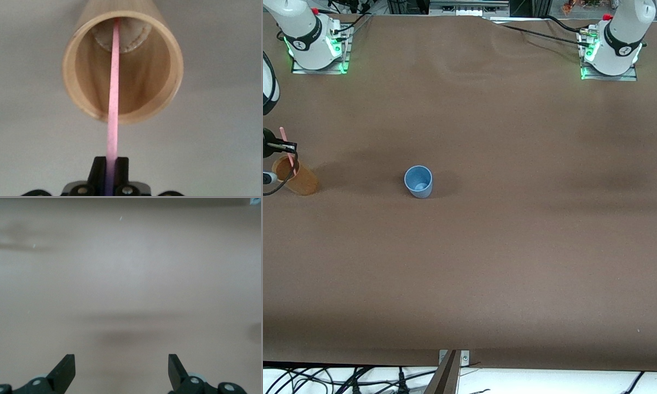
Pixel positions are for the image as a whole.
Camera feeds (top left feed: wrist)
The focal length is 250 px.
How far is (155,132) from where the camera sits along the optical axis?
0.36 meters

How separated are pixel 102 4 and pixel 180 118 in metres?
0.22

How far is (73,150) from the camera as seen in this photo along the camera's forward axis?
0.37 m

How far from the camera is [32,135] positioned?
349 mm

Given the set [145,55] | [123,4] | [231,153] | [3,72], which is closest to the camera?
[123,4]

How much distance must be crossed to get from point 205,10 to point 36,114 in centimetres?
24.7

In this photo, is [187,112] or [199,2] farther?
[187,112]

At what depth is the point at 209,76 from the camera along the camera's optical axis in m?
0.31

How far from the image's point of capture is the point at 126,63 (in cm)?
25.3

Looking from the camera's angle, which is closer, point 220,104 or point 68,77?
point 68,77

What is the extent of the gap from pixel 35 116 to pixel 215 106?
0.793ft

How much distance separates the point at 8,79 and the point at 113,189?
0.750ft

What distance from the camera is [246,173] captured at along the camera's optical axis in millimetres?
417

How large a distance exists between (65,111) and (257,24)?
257 mm

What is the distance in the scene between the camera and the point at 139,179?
1.346 ft

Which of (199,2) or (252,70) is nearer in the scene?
(199,2)

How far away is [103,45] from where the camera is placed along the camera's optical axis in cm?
27.1

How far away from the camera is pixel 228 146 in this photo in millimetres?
379

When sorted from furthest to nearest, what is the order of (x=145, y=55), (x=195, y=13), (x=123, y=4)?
1. (x=195, y=13)
2. (x=145, y=55)
3. (x=123, y=4)

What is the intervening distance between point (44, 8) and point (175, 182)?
1.086 feet

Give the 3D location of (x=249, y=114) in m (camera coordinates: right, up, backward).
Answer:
(0.166, -0.023, -0.347)

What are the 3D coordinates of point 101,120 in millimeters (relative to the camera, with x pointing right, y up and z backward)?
(-21, -16, -182)

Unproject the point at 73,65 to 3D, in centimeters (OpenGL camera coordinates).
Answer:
(-3.9, 2.2, -16.6)
